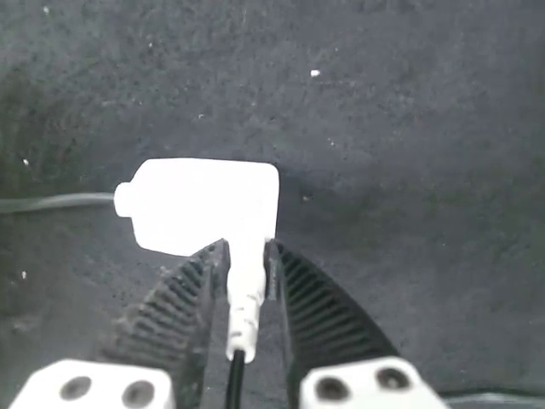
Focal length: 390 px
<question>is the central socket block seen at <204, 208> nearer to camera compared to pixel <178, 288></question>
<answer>no</answer>
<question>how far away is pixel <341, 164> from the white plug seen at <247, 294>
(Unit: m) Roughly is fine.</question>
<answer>approx. 0.05 metres</answer>
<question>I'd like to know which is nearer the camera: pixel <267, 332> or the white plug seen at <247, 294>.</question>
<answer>the white plug seen at <247, 294></answer>
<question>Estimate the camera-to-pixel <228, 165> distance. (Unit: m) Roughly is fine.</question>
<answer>approx. 0.13 metres</answer>
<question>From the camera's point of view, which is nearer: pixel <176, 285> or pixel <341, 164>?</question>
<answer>pixel <176, 285></answer>
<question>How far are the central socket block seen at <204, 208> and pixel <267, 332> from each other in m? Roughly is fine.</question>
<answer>approx. 0.08 metres</answer>
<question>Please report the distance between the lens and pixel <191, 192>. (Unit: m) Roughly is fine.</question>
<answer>approx. 0.14 metres</answer>
